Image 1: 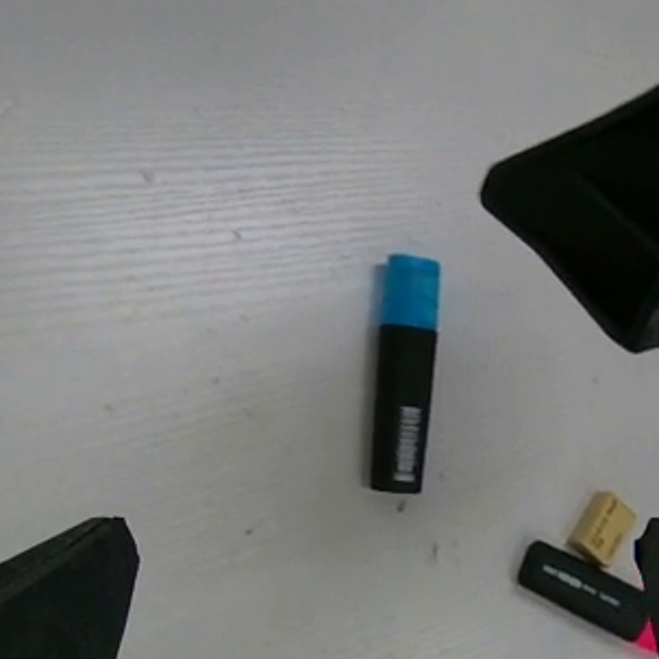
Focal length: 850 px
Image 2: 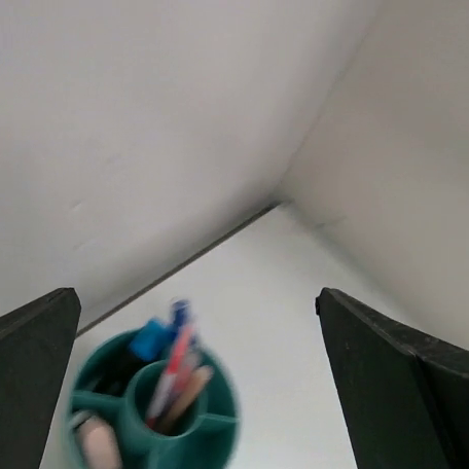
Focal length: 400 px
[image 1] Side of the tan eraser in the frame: right.
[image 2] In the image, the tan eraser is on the left.
